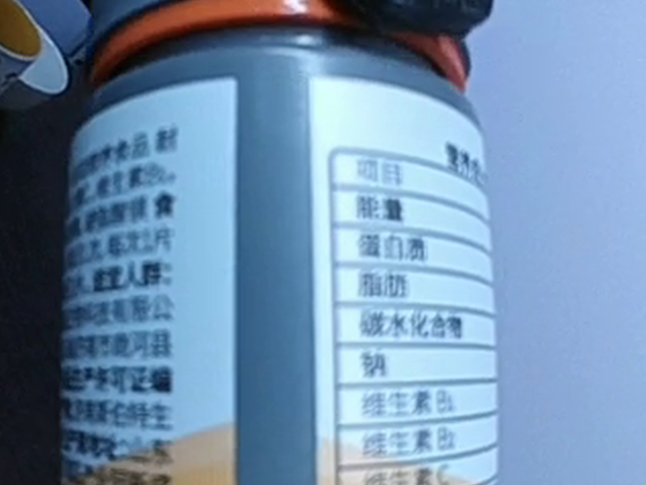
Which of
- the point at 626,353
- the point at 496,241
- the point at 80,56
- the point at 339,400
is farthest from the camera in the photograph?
the point at 80,56

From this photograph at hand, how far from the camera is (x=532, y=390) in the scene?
652 millimetres

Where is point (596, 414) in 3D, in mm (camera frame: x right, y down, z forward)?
(269, 166, 629)

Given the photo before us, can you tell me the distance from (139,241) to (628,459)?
66.7cm

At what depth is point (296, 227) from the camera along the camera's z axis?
6.3cm

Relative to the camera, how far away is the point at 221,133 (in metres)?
0.07

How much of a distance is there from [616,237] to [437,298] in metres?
0.64

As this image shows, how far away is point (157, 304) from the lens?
0.06 metres

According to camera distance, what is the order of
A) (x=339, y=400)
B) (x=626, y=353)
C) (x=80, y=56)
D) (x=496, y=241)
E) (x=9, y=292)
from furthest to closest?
1. (x=80, y=56)
2. (x=496, y=241)
3. (x=626, y=353)
4. (x=9, y=292)
5. (x=339, y=400)

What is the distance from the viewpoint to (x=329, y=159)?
2.57 inches

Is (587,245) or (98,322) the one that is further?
(587,245)

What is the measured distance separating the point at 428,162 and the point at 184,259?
27mm

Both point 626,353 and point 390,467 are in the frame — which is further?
point 626,353

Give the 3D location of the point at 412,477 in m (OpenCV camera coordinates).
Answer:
(0.009, 0.022, 0.062)

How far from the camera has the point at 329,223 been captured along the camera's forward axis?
0.210 feet

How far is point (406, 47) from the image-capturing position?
0.240ft

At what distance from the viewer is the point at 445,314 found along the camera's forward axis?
0.07m

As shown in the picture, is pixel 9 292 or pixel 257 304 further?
pixel 9 292

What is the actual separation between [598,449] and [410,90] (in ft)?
2.13

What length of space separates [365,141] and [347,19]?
0.01 metres

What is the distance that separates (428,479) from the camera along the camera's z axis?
6.3 centimetres

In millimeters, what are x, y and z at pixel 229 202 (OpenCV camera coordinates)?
(-9, -4, 64)

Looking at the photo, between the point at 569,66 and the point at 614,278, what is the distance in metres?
0.22
